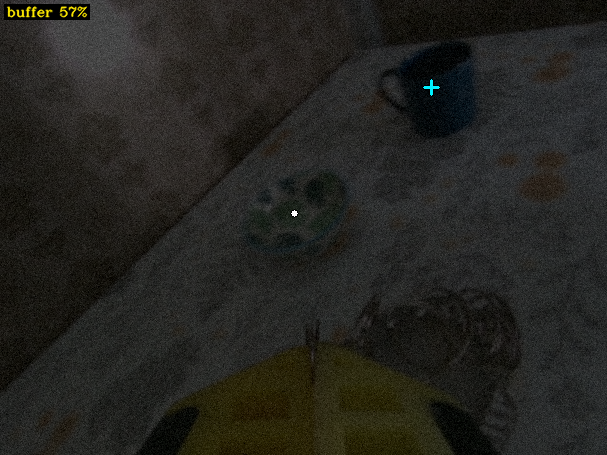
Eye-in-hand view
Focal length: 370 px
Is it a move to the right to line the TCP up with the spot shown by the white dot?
No.
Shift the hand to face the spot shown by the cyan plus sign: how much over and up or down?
Right by 139 millimetres / up by 33 millimetres.
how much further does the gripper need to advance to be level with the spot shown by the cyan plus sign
377 millimetres.
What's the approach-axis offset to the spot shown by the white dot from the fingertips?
338 millimetres.
